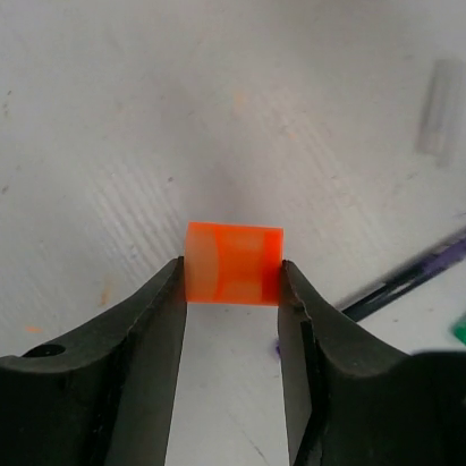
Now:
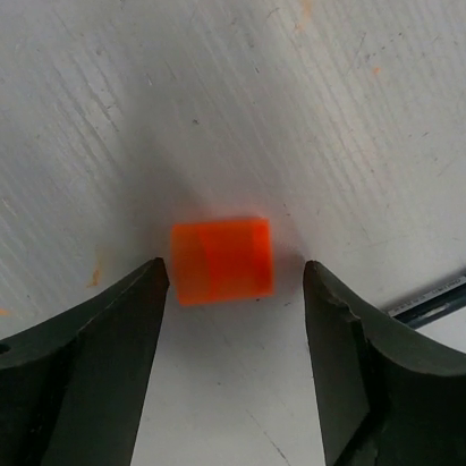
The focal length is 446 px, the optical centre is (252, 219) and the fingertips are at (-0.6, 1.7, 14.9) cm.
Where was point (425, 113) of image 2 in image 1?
[330, 163]
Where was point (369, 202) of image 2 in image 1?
[300, 230]
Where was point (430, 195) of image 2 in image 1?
[345, 221]
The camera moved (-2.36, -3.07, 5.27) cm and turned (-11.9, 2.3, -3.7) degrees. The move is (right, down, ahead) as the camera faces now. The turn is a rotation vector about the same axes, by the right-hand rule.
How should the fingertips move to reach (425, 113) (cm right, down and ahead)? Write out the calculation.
Same point in image 1: (330, 163)
Lens distortion: small
Corrected for the turn = (330, 163) rotated by (11.9, -2.3, 3.7) degrees = (322, 71)
Parallax in x = 322 − 425 = -103 px
Pixels from centre = 322 − 252 = 70 px
Depth = (focal length × move right − pixels from centre × move ahead) ÷ parallax = (446 × (-2.36) − 70 × 5.27) ÷ (-103) = (-1052.56 − 368.9) ÷ (-103) = -1421.46 ÷ (-103) = 13.8 cm
Right of the camera = (x − centre x) × depth ÷ focal length = (425 − 252) × 13.8 ÷ 446 = 5.4 cm
Down from the camera = (y − centre y) × depth ÷ focal length = (113 − 219) × 13.8 ÷ 446 = -3.3 cm
From the fingertips = (right, down, depth) − fingertips = (5.4, -3.3, 13.8) − (-0.6, 1.7, 14.9) = (6.0, -5.0, -1.1) cm
Between the fingers? no
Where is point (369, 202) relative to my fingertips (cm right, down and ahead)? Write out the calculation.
Same point in image 1: (300, 230)
Lens distortion: small
Corrected for the turn = (300, 230) rotated by (11.9, -2.3, 3.7) degrees = (285, 139)
Parallax in x = 285 − 369 = -84 px
Pixels from centre = 285 − 252 = 33 px
Depth = (focal length × move right − pixels from centre × move ahead) ÷ parallax = (446 × (-2.36) − 33 × 5.27) ÷ (-84) = (-1052.56 − 173.91) ÷ (-84) = -1226.47 ÷ (-84) = 14.6 cm
Right of the camera = (x − centre x) × depth ÷ focal length = (369 − 252) × 14.6 ÷ 446 = 3.8 cm
Down from the camera = (y − centre y) × depth ÷ focal length = (202 − 219) × 14.6 ÷ 446 = -0.6 cm
From the fingertips = (right, down, depth) − fingertips = (3.8, -0.6, 14.6) − (-0.6, 1.7, 14.9) = (4.4, -2.3, -0.3) cm
Between the fingers? maybe
